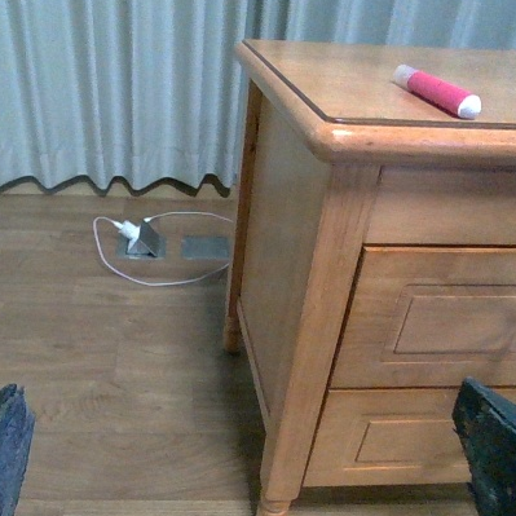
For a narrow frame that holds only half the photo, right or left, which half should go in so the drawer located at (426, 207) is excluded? left
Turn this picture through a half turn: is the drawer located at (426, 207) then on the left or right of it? left
